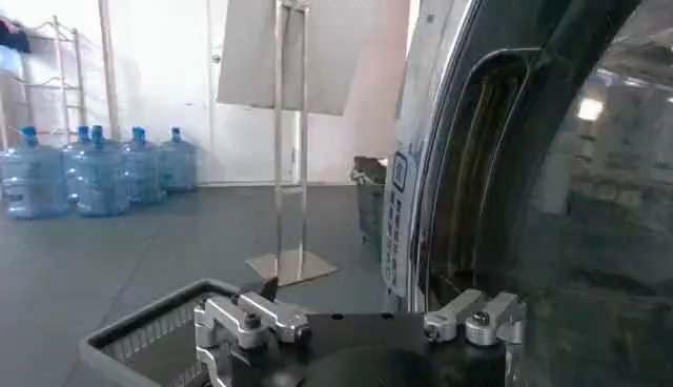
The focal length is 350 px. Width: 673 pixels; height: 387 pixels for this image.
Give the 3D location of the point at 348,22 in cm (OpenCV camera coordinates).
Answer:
(3.1, -70.5, 137.6)

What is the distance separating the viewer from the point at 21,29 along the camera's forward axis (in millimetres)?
2325

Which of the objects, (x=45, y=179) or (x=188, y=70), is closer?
(x=45, y=179)

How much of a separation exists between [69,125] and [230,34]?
85.18 inches

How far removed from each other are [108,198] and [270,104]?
4.883ft

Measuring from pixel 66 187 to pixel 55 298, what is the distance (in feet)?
4.238

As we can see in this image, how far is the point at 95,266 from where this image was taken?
55.84 inches

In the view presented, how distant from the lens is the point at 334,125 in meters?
3.224

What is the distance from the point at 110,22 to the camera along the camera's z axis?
2.558 m

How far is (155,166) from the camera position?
8.015 ft

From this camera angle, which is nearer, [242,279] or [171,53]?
[242,279]

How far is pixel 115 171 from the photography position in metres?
2.175

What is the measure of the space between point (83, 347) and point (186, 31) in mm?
2811

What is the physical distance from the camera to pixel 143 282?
1.307 m

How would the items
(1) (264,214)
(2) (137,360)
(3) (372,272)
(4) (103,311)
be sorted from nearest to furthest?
1. (2) (137,360)
2. (4) (103,311)
3. (3) (372,272)
4. (1) (264,214)

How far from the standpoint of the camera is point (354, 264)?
1570 millimetres

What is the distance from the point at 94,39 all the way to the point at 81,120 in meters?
0.599

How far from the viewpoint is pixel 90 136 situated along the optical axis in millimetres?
2214

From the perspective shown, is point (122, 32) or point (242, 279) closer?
point (242, 279)

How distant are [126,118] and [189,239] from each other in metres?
1.563

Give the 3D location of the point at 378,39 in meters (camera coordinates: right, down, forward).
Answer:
(0.341, -1.468, 3.170)

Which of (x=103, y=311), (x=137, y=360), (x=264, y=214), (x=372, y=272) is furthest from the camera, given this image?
(x=264, y=214)

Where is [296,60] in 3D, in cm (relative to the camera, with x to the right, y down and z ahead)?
(-16.9, -52.9, 131.5)
